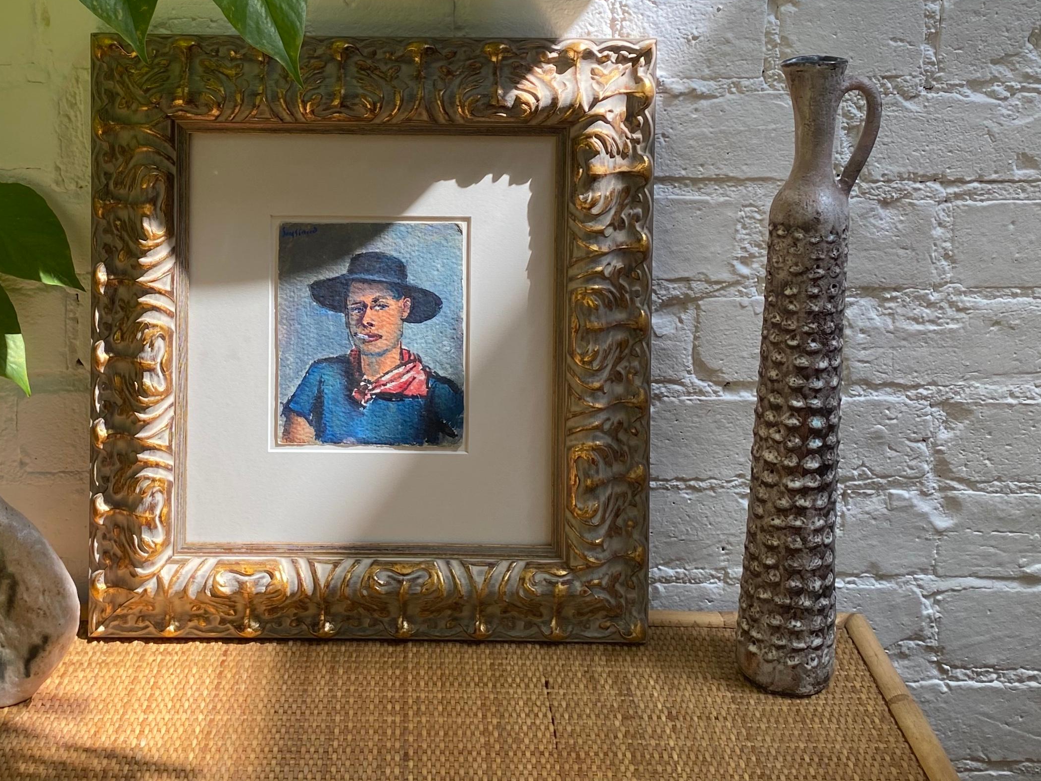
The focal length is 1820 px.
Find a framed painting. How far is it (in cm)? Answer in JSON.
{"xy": [370, 337], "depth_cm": 119.6}
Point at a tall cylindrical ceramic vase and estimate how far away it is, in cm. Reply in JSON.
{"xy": [802, 396], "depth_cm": 108.8}
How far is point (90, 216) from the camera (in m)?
1.193
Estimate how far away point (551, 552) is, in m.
1.191
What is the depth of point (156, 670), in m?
1.155
